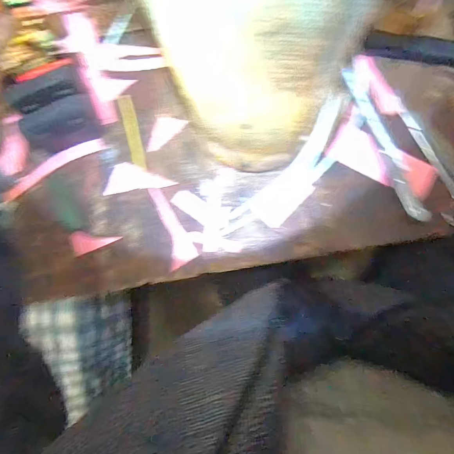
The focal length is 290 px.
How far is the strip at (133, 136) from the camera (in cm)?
45.5
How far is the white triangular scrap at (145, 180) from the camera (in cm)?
44.6
